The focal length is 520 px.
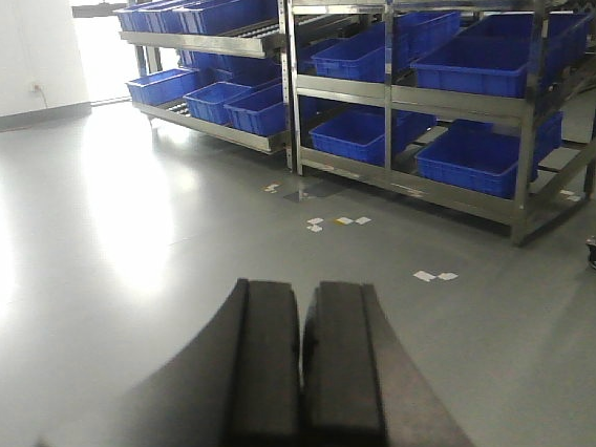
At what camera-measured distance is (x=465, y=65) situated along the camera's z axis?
2.201m

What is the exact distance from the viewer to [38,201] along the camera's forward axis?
2.655 meters

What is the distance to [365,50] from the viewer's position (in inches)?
100.44

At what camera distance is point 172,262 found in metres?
2.024

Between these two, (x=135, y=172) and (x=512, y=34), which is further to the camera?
(x=135, y=172)

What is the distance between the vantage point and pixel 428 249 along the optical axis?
6.596ft

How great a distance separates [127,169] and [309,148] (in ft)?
3.755

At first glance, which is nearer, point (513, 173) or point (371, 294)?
point (371, 294)

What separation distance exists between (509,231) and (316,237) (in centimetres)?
77.1

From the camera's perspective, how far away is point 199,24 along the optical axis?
277.9 centimetres

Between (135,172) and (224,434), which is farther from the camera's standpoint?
(135,172)

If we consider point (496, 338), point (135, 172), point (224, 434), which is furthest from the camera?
point (135, 172)

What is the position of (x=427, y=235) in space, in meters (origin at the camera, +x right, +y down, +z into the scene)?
(0.522, 0.048, 2.112)

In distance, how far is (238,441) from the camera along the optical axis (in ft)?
0.235

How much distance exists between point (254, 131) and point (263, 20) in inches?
26.22

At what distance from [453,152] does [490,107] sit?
1.537ft

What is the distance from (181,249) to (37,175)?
4.761 feet

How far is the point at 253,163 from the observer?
3063mm

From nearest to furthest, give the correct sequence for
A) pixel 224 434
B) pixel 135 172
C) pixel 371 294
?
1. pixel 224 434
2. pixel 371 294
3. pixel 135 172

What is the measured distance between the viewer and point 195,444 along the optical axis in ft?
0.211

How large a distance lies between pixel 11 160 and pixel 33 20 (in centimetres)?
121.4

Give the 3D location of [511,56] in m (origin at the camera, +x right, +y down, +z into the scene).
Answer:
(0.853, -0.671, 2.082)

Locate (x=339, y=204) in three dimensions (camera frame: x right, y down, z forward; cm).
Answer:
(19.5, -9.2, 245.8)
